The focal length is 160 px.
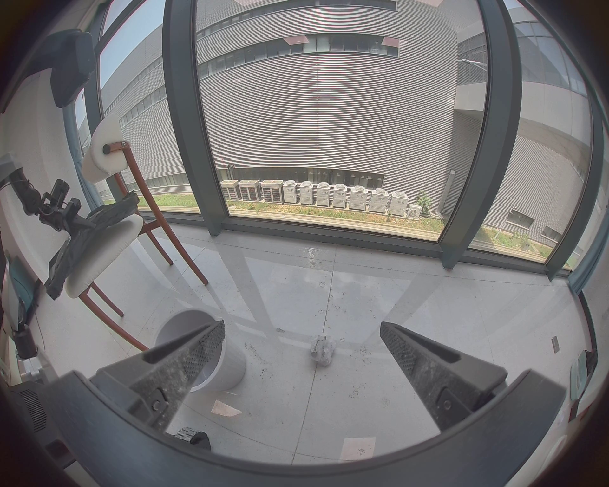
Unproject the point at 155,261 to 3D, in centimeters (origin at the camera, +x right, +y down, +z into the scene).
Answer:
(-97.9, 9.3, 85.1)

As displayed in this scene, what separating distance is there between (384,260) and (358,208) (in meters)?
0.30

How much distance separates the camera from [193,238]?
3.280 ft

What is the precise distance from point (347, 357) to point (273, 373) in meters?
0.25

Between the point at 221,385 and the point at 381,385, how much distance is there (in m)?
0.49

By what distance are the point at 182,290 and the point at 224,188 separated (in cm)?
64.3

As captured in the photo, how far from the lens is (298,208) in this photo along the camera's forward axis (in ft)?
3.17

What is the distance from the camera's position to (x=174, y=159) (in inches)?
36.43

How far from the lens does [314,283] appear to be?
0.72m

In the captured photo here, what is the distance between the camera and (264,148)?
2.438ft

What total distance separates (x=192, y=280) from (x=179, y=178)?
2.715 ft

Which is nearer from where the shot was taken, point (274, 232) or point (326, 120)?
point (326, 120)

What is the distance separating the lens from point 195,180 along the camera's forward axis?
76.7 cm

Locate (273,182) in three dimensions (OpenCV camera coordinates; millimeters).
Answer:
(-174, -351, 862)

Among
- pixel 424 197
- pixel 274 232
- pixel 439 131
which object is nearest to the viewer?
pixel 439 131

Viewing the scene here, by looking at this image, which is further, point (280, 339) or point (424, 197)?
point (424, 197)

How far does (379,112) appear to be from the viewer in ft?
1.71

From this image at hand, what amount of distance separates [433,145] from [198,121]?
3.790 ft

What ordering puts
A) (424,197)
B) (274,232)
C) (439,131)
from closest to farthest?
(439,131) < (424,197) < (274,232)

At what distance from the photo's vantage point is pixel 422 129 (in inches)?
19.97

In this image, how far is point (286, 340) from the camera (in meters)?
0.55

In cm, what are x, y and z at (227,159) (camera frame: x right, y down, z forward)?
(-44.1, -49.6, 81.9)

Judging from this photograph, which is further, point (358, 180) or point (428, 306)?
point (358, 180)
